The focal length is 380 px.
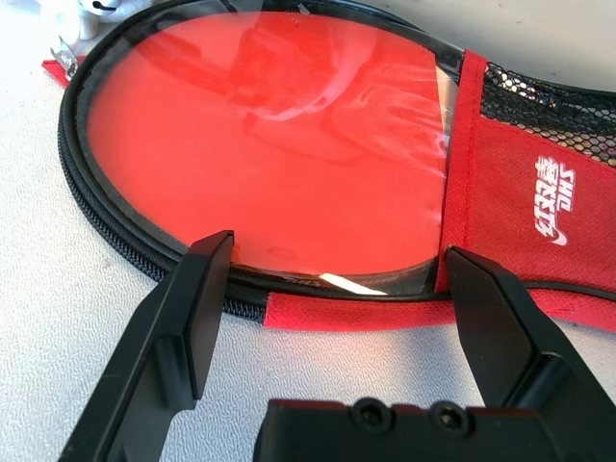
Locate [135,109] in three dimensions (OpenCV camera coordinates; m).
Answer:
(-0.066, -0.047, 0.144)

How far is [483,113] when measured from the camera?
0.560ft

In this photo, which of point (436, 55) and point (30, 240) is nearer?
point (30, 240)

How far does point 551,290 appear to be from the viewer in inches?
5.20

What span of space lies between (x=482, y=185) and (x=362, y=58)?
0.266 ft

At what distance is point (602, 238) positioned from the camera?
0.465 feet

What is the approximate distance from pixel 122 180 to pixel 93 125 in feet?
0.09

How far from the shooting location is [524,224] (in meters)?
0.14

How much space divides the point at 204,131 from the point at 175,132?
11mm

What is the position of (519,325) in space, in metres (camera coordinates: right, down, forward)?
(0.046, 0.020, 0.082)

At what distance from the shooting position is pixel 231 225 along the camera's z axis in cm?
12.8

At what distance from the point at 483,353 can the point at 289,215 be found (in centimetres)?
7.3

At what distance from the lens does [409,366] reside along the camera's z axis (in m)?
0.13

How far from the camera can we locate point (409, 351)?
0.13m

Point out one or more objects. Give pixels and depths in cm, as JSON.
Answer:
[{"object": "black zip edging", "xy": [128, 251], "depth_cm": 12.7}]

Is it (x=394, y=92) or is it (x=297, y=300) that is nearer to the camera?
(x=297, y=300)

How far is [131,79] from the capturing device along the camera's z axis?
0.15 m
